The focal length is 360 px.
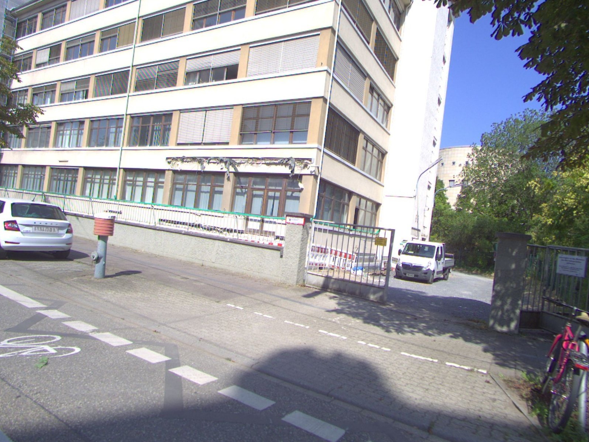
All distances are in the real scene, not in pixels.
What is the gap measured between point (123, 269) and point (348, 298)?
18.9 feet

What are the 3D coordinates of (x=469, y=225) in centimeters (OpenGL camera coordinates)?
(2198, -57, -4507)

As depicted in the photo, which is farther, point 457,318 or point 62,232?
point 62,232

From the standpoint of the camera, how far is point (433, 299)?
1111 centimetres

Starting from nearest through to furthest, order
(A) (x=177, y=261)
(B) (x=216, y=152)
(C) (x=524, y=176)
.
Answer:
(A) (x=177, y=261) → (B) (x=216, y=152) → (C) (x=524, y=176)

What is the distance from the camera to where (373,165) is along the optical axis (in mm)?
34356

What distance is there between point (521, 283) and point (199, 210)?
20.8m

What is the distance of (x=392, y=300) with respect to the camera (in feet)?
32.3

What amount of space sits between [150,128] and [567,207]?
88.1 feet

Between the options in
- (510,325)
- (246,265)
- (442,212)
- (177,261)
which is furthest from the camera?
(442,212)

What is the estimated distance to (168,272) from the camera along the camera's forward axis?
9.53 meters

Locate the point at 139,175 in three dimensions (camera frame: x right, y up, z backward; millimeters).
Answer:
(-12260, 3430, -29154)

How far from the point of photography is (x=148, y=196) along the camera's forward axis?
28347 mm

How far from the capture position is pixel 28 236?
354 inches

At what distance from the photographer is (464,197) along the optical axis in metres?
53.0

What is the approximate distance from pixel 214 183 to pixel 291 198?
6254 mm

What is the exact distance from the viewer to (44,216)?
368 inches

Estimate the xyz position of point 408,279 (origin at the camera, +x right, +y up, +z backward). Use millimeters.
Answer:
(6546, -3240, -20604)

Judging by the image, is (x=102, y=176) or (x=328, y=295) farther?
(x=102, y=176)

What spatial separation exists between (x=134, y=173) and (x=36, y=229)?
21.1m

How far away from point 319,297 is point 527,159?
204 inches

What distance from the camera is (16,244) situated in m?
8.78
